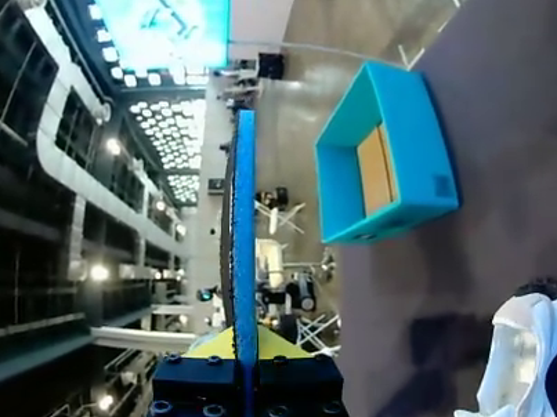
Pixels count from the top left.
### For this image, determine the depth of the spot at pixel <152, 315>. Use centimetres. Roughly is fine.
685

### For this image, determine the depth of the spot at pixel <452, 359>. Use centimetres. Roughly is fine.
41

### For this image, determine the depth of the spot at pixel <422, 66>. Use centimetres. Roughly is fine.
53

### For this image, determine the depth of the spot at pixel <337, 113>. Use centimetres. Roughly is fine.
68

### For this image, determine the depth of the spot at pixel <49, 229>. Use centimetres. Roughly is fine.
451

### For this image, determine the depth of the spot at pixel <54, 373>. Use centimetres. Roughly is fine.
387

